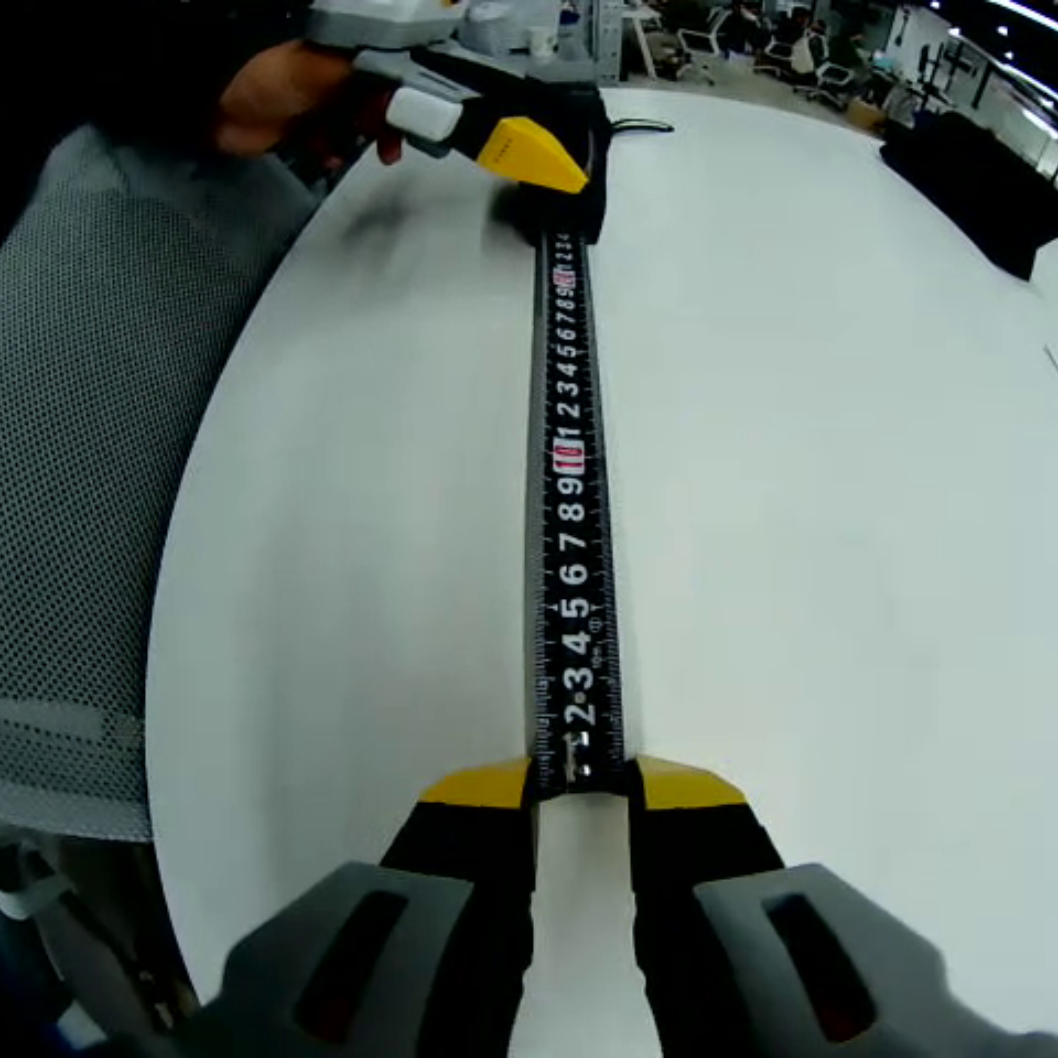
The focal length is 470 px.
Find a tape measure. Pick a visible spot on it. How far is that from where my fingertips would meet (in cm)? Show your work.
Where the fingertips would meet: at (582, 754), depth ≈ 12.5 cm
Tape measure: at (578, 726), depth ≈ 11.5 cm
Ahead = object depth − fingertip depth = 11.5 − 12.5 = -1.0 cm
Right of the fingertips ≈ -0.1 cm
Down from the fingertips ≈ -1.3 cm
Distance = √(ahead² + right² + down²) = √((-1.0)² + (-0.1)² + (-1.3)²) = 1.6 cm
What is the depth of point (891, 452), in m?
0.165
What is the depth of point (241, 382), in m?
0.190
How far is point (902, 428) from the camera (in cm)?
16.9
